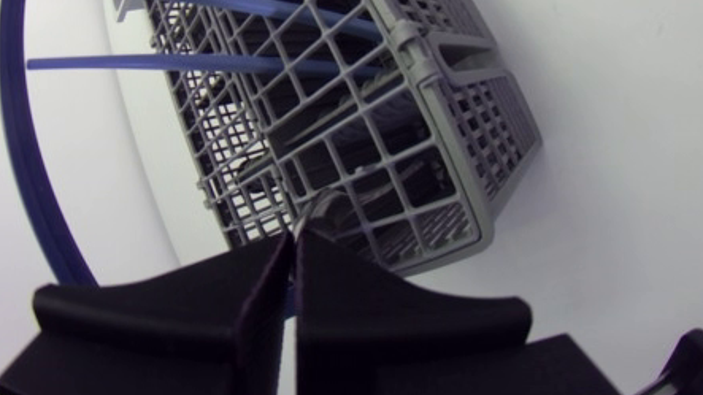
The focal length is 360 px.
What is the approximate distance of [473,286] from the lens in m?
0.24

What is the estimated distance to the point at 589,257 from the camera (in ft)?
0.60

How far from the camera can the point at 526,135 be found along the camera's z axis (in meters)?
0.16

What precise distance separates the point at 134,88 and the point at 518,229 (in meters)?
0.64

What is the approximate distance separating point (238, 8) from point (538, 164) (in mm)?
176

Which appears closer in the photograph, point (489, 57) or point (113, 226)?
point (489, 57)

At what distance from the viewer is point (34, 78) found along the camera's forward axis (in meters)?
0.48

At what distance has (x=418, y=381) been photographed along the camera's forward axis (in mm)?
42

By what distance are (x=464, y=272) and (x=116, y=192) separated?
0.62 metres

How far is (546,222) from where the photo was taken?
0.643ft

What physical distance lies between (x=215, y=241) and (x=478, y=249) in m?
0.44

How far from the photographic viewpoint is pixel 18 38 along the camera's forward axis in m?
0.07

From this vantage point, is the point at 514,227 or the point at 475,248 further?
the point at 514,227

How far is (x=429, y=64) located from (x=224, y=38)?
9.6 cm

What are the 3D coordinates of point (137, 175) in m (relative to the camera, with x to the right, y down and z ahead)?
(-0.415, -0.033, 0.612)

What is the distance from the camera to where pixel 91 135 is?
0.56 metres

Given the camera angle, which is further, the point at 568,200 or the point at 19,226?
the point at 19,226

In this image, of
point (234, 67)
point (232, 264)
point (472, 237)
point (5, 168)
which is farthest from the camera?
point (5, 168)

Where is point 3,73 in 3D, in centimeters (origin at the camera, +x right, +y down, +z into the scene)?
(-10.8, -3.4, 6.7)

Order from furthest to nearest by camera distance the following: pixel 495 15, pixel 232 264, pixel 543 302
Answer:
pixel 543 302
pixel 495 15
pixel 232 264

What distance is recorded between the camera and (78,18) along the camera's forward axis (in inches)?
22.25

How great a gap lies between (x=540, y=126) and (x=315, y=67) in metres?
0.13

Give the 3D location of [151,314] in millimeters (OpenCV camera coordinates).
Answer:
(-25, 16, 39)
